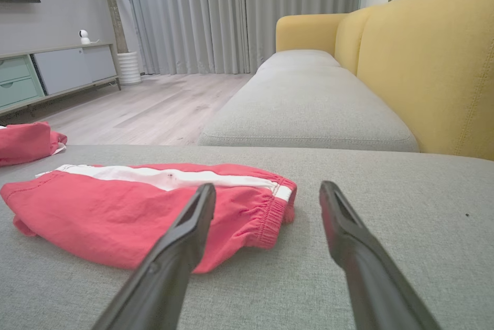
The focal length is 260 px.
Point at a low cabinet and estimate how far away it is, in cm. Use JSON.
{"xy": [7, 80], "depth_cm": 172.7}
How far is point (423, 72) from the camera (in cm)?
65.8
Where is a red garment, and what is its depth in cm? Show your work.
Pixel: (137, 212)
Edges: (15, 216), (293, 219)
Apparent size = √((293 - 15)² + (219 - 216)²) = 278 px
Real size ≈ 28.1 cm
Depth = focal length × real size / apparent size = 260 × 28.1 / 278 = 26.3 cm
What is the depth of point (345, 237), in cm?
7.9
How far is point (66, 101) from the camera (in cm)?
252.6
